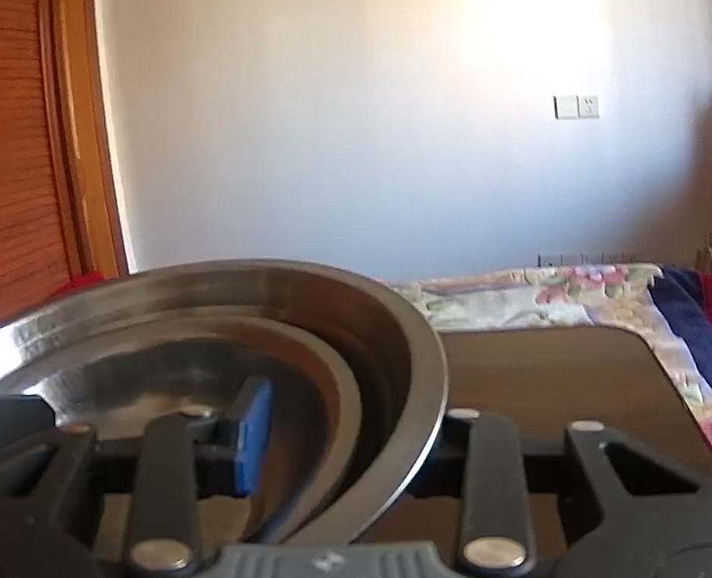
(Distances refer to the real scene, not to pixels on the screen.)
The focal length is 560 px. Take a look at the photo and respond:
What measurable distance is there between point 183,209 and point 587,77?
1728 mm

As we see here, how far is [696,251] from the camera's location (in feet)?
6.398

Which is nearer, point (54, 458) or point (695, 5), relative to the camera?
point (54, 458)

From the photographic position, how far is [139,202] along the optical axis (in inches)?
93.60

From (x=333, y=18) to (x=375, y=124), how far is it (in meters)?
0.447

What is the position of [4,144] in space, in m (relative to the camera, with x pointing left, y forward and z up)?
(0.815, 1.105, 0.326)

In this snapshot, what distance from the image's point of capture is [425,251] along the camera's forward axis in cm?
219.3

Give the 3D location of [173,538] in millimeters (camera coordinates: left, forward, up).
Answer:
(21, 59, -29)

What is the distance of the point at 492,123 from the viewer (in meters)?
1.996

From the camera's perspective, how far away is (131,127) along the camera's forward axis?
2.281m

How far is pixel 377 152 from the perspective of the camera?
2.115m

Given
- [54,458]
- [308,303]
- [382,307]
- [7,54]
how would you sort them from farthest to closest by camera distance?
[7,54]
[308,303]
[382,307]
[54,458]

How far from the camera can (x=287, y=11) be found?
2.007m

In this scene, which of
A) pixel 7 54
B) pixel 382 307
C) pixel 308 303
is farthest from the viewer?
pixel 7 54

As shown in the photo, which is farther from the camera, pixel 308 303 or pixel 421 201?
pixel 421 201

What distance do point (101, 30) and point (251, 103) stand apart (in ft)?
2.729

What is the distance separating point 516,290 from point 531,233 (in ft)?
2.749

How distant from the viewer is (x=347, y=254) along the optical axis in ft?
7.417

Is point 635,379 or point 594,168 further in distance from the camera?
point 594,168

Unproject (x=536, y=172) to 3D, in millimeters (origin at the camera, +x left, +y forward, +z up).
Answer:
(-678, 2015, 426)

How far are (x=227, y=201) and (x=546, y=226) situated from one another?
1.287 meters

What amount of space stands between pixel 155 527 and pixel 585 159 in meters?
2.155

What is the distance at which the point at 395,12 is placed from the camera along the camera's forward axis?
6.356 ft
